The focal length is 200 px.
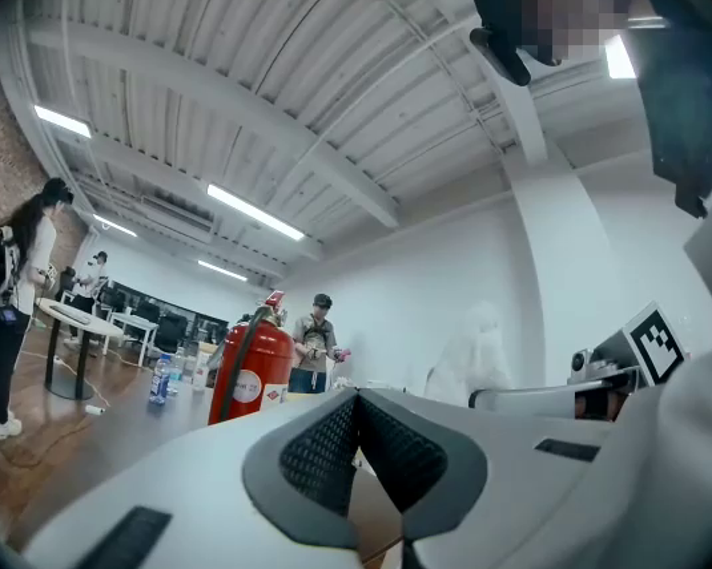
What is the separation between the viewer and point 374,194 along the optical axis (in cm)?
216.8

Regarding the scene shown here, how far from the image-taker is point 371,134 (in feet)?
5.570

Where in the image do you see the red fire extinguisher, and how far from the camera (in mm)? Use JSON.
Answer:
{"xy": [248, 367], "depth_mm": 283}

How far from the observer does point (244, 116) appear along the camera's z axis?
4.251 ft

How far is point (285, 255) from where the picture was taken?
15.556ft

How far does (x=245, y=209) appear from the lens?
2.033 m

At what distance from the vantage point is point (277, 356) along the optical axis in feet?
1.050

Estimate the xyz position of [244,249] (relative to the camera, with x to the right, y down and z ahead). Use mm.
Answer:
(-2737, -871, 4549)

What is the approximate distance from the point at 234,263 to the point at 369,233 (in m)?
4.081

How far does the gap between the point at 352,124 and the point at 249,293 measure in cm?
513.8

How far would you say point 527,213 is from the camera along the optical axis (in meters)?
1.223

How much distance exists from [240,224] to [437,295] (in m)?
3.565

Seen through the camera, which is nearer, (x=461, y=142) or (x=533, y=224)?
(x=533, y=224)

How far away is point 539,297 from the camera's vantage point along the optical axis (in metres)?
1.255

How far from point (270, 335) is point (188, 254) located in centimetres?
588.4

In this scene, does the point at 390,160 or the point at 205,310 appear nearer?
the point at 390,160

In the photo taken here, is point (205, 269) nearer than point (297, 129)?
No

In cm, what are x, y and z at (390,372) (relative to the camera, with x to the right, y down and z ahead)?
(38.5, 99.4, 211.6)
